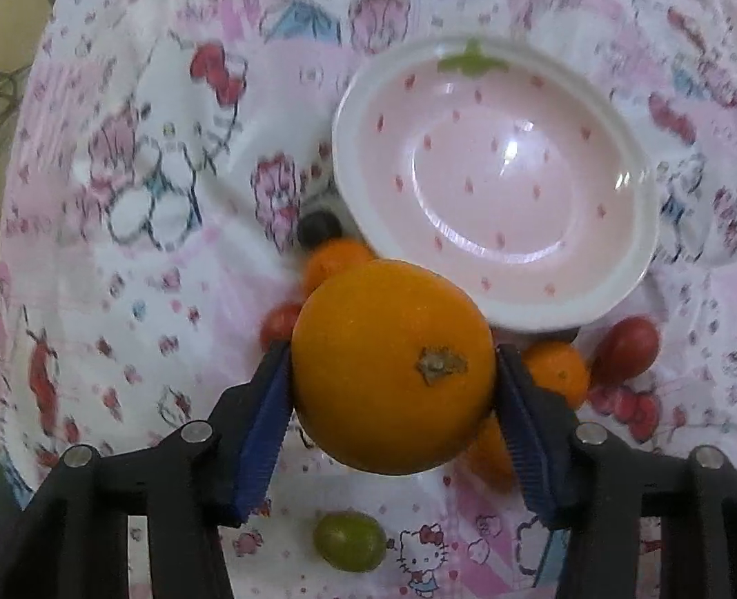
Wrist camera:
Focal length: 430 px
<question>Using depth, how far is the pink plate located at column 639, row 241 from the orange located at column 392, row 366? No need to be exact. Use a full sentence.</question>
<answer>Between the pink plate located at column 639, row 241 and the orange located at column 392, row 366, the distance is 193mm.</answer>
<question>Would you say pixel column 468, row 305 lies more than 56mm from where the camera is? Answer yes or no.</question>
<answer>yes</answer>
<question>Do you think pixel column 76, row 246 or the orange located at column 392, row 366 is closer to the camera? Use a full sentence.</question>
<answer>Between pixel column 76, row 246 and the orange located at column 392, row 366, the one that comes first in depth is the orange located at column 392, row 366.</answer>
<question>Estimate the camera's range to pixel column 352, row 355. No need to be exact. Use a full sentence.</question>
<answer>The z-distance from the camera to pixel column 352, row 355 is 96mm.</answer>
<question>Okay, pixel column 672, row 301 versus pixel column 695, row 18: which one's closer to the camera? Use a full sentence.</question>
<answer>Between pixel column 672, row 301 and pixel column 695, row 18, the one that comes first in depth is pixel column 672, row 301.</answer>
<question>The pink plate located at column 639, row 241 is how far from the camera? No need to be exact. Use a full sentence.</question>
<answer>Looking through the camera, the pink plate located at column 639, row 241 is about 207mm away.</answer>
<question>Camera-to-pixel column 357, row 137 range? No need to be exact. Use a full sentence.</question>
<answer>Seen from the camera, pixel column 357, row 137 lies at a depth of 212mm.</answer>
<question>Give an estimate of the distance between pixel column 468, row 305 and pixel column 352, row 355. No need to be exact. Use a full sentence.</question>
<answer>Pixel column 468, row 305 and pixel column 352, row 355 are 33mm apart.</answer>
